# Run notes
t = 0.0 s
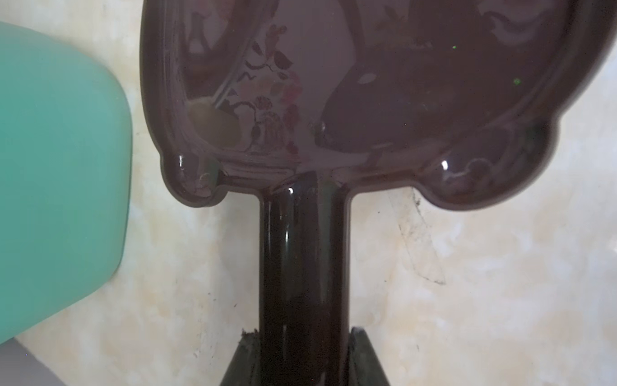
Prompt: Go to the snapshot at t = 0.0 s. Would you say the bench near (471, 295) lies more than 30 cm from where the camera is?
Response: No

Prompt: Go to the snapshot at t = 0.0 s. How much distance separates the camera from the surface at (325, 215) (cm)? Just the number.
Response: 8.6

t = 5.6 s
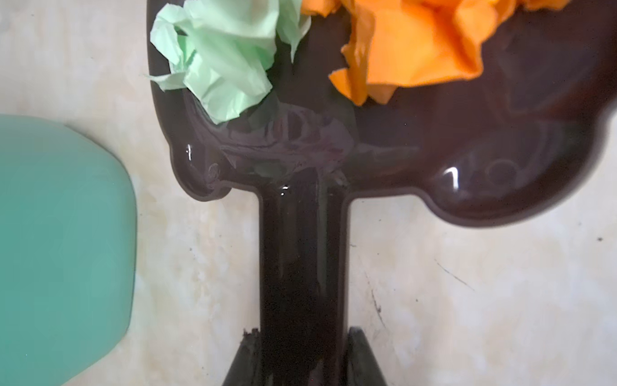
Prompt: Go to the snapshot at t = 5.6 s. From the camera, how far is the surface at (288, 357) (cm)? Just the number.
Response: 8.2

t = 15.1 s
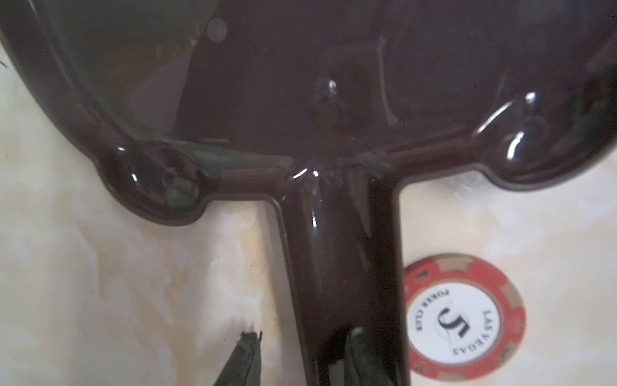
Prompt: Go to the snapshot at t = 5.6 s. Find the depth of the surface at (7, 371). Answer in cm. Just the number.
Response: 18.7

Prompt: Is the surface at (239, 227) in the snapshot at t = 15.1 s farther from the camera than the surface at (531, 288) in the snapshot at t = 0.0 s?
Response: No

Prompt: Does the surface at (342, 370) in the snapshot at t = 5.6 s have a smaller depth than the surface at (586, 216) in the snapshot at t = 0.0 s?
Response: Yes

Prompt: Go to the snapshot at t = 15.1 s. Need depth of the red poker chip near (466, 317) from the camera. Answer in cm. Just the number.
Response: 9.3

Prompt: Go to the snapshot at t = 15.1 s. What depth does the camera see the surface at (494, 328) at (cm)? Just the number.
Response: 9.3

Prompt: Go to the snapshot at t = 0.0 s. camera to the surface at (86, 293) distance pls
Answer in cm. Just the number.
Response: 23.4

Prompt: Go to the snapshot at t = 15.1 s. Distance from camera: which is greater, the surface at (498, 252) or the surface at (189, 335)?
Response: surface at (189, 335)

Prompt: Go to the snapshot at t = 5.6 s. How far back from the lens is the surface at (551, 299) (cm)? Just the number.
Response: 11.5

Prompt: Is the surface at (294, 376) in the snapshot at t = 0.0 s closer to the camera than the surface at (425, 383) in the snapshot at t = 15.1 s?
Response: Yes

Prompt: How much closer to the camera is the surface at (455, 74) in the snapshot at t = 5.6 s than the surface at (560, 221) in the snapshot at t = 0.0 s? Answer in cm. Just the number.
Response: 5.7

